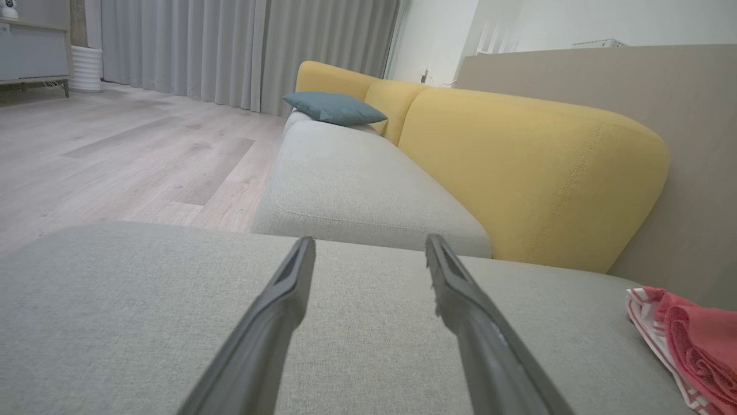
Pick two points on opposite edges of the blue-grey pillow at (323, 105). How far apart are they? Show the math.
Real size ~ 65.3 cm
Edges: (283, 97), (386, 119)
Size in pixels = sqrt((386 - 283)**2 + (119 - 97)**2) = 105 px
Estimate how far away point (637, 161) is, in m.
0.572
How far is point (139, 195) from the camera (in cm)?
108.6
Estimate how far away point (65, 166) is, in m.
1.141
